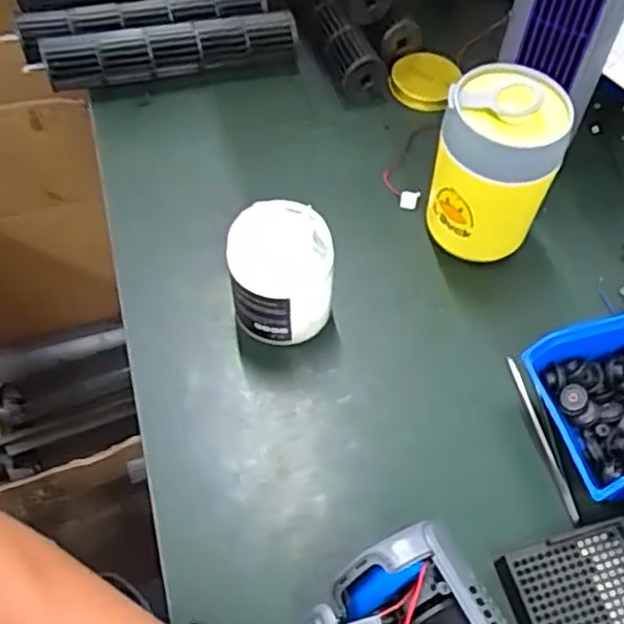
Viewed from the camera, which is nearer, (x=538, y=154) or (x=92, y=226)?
(x=538, y=154)

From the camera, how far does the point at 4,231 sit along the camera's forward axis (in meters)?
1.208

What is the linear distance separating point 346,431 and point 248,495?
0.274ft

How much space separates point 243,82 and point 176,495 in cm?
42.6

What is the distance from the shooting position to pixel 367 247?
24.22 inches

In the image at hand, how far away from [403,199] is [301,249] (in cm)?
14.3

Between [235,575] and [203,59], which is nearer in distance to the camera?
[235,575]

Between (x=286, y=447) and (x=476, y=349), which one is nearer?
(x=286, y=447)

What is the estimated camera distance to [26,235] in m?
1.218

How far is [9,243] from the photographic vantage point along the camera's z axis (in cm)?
122.3

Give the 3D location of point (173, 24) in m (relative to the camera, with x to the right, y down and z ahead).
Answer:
(-0.125, -0.263, 0.699)

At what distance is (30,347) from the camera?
1328 mm

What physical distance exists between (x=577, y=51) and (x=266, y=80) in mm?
295

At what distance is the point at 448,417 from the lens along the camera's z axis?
50.8 cm

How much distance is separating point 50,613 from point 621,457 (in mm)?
367

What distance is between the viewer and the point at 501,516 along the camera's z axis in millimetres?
449

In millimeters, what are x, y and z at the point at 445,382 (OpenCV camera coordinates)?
(103, 55, 528)

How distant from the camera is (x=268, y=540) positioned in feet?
1.493

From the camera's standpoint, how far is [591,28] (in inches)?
21.81

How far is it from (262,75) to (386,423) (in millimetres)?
391

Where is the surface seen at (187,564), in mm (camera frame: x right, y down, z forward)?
(-80, 166, 452)

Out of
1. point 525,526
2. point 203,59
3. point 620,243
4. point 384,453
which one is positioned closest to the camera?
point 525,526

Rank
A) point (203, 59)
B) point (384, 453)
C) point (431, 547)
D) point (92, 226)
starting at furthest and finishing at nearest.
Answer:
1. point (92, 226)
2. point (203, 59)
3. point (384, 453)
4. point (431, 547)
